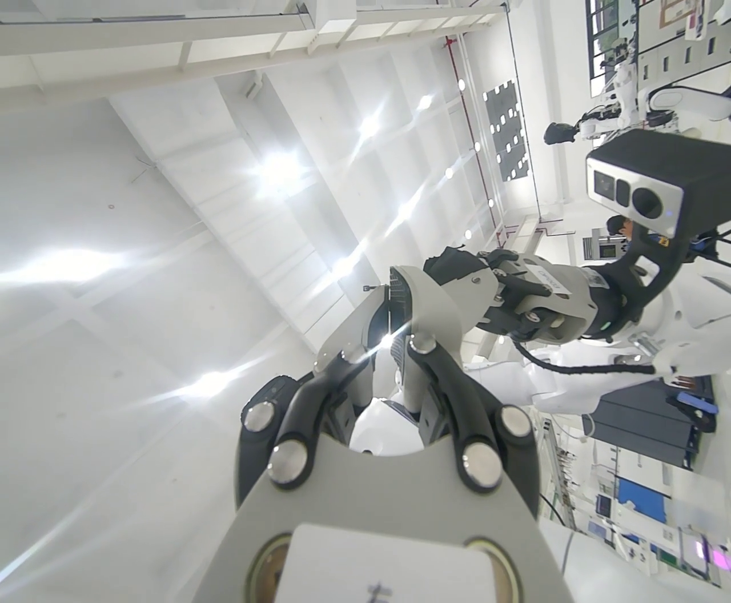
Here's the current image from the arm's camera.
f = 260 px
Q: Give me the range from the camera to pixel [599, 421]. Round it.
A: 4.5 metres
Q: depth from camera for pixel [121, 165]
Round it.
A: 3.0 metres
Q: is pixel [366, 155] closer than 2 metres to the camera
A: no
